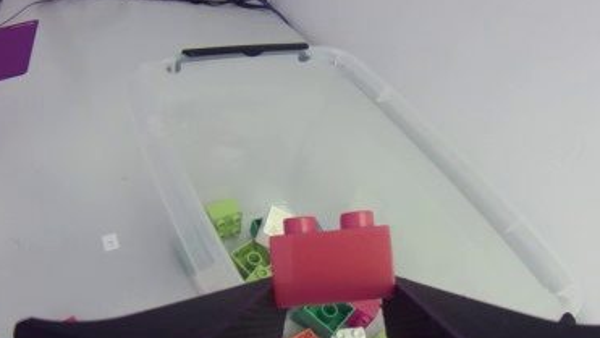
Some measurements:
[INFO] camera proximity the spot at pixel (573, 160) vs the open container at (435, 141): the open container at (435, 141)
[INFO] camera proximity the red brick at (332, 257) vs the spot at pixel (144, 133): the red brick at (332, 257)
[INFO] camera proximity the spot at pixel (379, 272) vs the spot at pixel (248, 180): the spot at pixel (379, 272)
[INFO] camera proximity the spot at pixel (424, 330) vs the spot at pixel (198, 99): the spot at pixel (424, 330)
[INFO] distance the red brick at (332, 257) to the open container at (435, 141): 18.9 centimeters
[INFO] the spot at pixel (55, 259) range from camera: 28.4 centimeters
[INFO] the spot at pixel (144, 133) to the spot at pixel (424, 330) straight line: 17.2 centimeters
